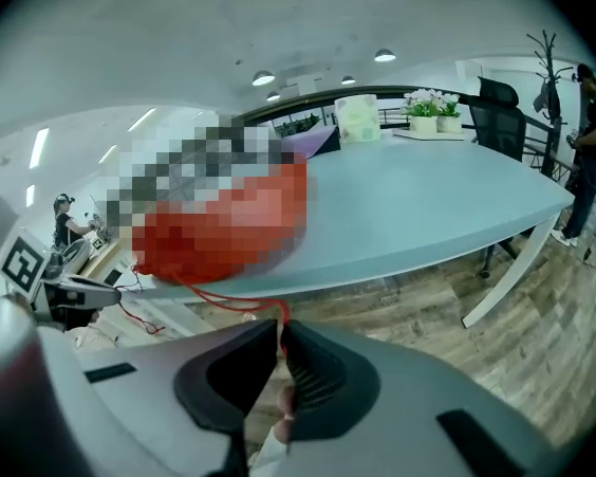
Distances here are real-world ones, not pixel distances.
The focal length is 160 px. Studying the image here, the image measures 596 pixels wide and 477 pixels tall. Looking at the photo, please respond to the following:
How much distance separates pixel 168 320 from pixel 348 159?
0.60m

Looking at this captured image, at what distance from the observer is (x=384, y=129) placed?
0.79 meters

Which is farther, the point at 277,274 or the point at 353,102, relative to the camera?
the point at 353,102

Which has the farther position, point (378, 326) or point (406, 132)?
point (378, 326)

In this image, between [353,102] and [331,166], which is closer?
[331,166]

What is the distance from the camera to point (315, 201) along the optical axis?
240 mm

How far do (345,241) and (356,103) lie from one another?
637 millimetres

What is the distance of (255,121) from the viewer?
2.351 feet

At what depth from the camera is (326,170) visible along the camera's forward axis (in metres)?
0.35

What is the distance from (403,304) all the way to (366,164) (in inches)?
31.45

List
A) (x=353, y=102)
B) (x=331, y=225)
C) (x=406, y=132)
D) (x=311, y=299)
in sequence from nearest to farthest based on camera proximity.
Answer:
(x=331, y=225)
(x=353, y=102)
(x=406, y=132)
(x=311, y=299)

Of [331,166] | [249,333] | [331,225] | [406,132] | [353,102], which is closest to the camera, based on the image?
[249,333]

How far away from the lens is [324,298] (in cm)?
90.8

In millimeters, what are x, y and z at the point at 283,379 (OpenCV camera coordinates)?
(-53, 658, 592)

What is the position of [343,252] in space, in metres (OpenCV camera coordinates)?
(0.043, 0.013, 0.145)

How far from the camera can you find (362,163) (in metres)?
0.35

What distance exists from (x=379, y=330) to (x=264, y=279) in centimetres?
82.4

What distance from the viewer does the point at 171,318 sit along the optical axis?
0.27 meters

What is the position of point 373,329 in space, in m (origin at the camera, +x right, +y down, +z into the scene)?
(0.391, 0.455, 0.707)

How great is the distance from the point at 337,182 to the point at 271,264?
20.6 centimetres

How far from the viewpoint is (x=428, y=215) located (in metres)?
0.16

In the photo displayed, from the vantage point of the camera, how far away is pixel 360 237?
6.13 inches
